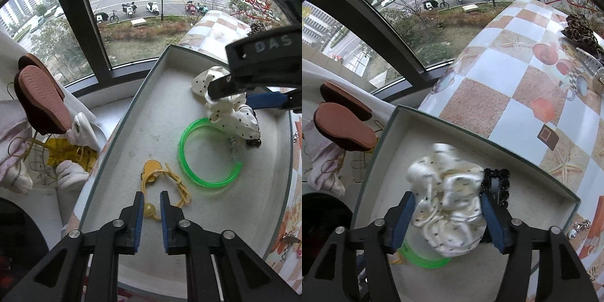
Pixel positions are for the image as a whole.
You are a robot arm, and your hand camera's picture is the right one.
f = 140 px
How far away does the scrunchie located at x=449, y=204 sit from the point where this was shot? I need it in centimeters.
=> 10.9 centimeters
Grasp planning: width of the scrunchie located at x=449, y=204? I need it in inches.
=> 2.1 inches
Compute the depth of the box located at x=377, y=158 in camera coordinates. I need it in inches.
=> 6.1 inches
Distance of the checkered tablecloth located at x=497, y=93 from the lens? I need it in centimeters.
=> 14.9 centimeters
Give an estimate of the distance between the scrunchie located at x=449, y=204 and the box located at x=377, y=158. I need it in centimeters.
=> 10.2 centimeters
